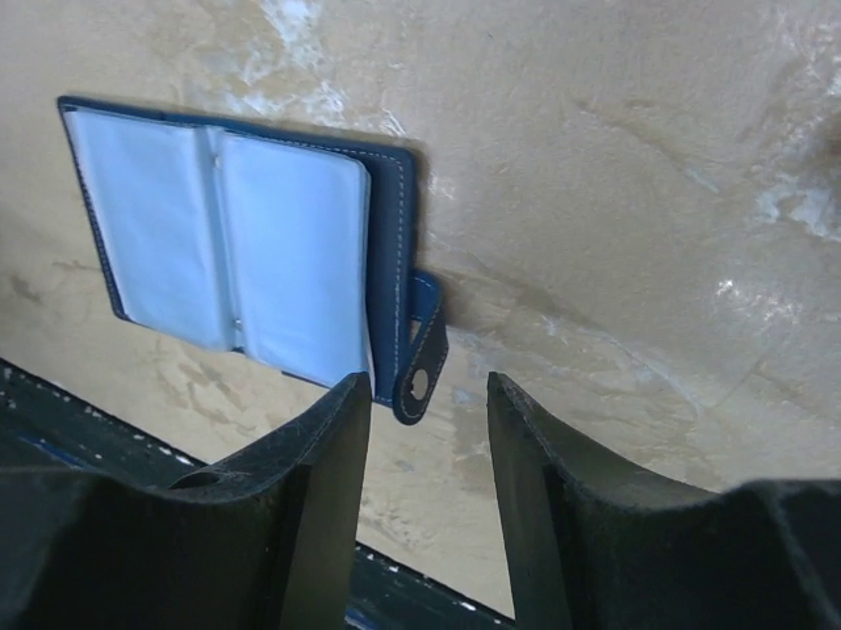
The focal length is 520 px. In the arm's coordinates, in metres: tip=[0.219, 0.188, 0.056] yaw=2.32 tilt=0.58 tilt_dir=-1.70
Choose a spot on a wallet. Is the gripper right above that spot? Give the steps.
Wallet: pixel (258, 242)
Where the gripper would land: (475, 324)
Gap right in the picture: about -0.080 m
Gap up in the picture: about 0.025 m
Picture right, in the arm's axes = (cos(yaw), sin(yaw)) = (cos(2.32), sin(2.32)) = (-0.681, 0.732)
Picture up, in the arm's axes = (-sin(yaw), cos(yaw)) = (-0.732, -0.681)
Move = gap right * picture right + gap up * picture up = -0.080 * (-0.681, 0.732) + 0.025 * (-0.732, -0.681) = (0.036, -0.076) m
Goal = tip + move = (0.219, 0.188) + (0.036, -0.076) = (0.255, 0.112) m
Distance to move = sqrt(0.036^2 + (-0.076)^2) = 0.084 m
Lined up (within 0.02 m)? 0.084 >= 0.02, so no
